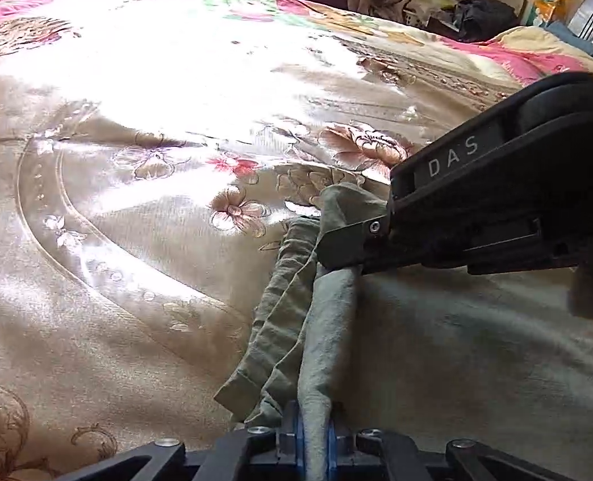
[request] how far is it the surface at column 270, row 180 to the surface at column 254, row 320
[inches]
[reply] 5 in.
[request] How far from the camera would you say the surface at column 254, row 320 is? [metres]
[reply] 0.18 m.
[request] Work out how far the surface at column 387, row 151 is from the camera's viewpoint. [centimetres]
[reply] 39 cm.
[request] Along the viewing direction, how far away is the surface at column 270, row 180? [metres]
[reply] 0.28 m.
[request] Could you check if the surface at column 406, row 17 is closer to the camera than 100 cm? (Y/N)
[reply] N.
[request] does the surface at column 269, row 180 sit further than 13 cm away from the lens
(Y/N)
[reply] Y.
